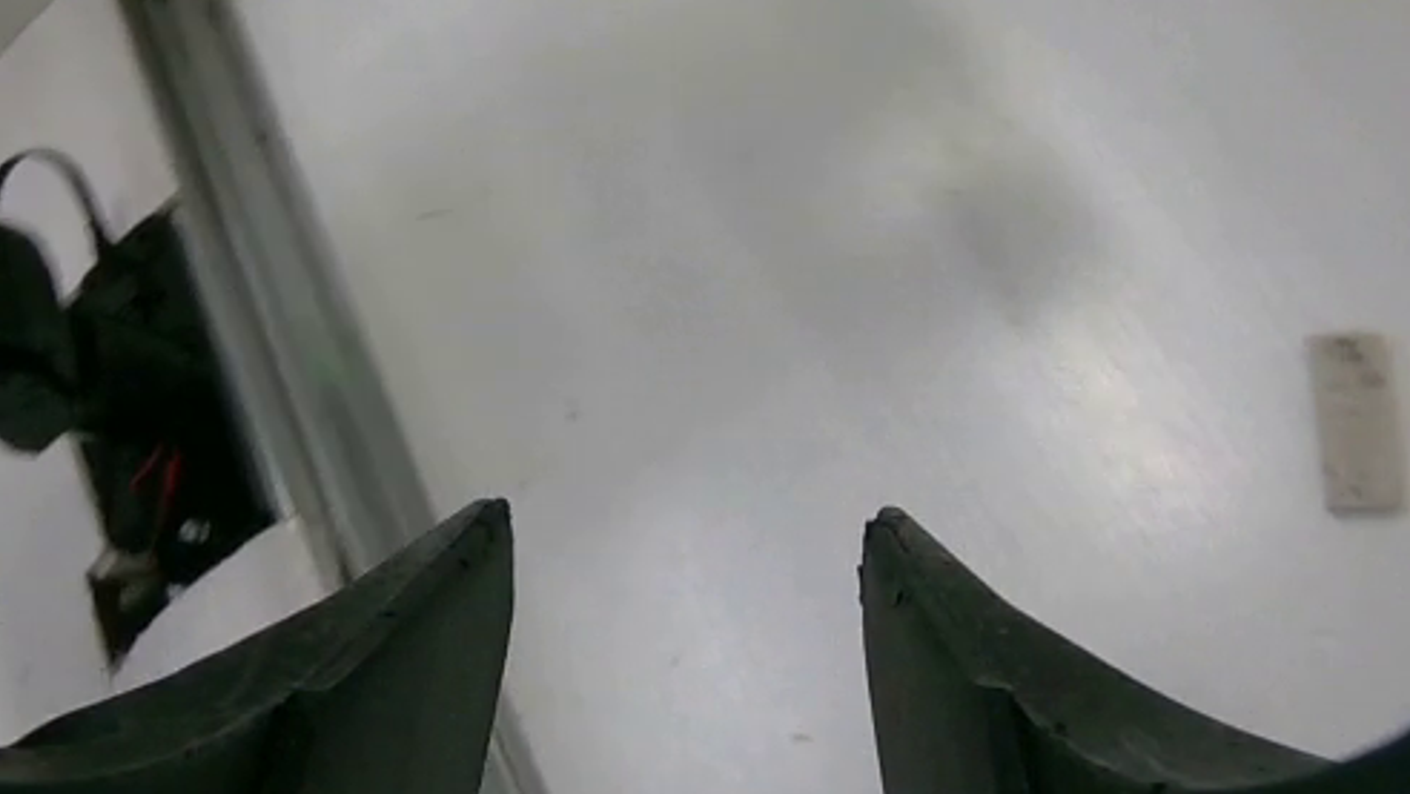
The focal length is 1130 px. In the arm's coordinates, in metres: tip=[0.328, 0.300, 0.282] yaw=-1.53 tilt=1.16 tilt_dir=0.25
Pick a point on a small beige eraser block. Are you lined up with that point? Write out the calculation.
Small beige eraser block: pixel (1354, 379)
Spot straight below the gripper: (1040, 609)
Gap right in the image ≈ 0.101 m
Gap up in the image ≈ 0.067 m
Image right, in the arm's axes = (cos(yaw), sin(yaw)) = (cos(-1.53), sin(-1.53)) = (0.041, -0.999)
Image up, in the arm's axes = (-sin(yaw), cos(yaw)) = (0.999, 0.041)
Move = gap right × image right + gap up × image up = 0.101 × (0.041, -0.999) + 0.067 × (0.999, 0.041) = (0.071, -0.098) m
New position = tip + move = (0.328, 0.300) + (0.071, -0.098) = (0.399, 0.202) m
Distance to move = √(0.071² + (-0.098)²) = 0.121 m
Lined up (within 0.02 m)? 0.121 ≥ 0.02, so no
